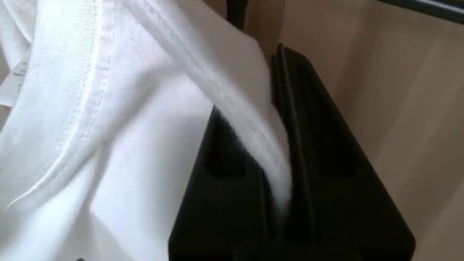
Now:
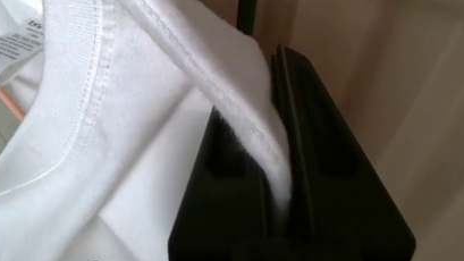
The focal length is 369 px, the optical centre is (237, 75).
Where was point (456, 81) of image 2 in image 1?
[436, 97]
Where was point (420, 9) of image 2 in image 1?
[398, 30]
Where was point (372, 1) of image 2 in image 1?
[353, 23]
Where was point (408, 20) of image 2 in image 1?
[388, 41]
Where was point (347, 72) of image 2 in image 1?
[332, 91]
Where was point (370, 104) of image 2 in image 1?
[355, 123]
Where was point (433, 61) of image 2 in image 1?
[414, 79]
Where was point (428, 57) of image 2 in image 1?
[408, 75]
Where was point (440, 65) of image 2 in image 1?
[420, 82]
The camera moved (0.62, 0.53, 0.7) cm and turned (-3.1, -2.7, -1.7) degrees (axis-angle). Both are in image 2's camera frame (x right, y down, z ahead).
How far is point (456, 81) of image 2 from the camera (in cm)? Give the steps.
In image 1: (436, 97)
Lens distortion: small
Corrected for the turn = (436, 97) rotated by (3.1, 2.7, 1.7) degrees = (458, 84)
Shift in y = 84 − 81 = 3 px, too small to triangulate
Depth ≈ 57.0 cm
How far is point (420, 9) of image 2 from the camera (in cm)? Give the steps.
In image 1: (398, 30)
Lens distortion: small
Corrected for the turn = (398, 30) rotated by (3.1, 2.7, 1.7) degrees = (422, 14)
Shift in y = 14 − 9 = 5 px, too small to triangulate
Depth ≈ 53.7 cm
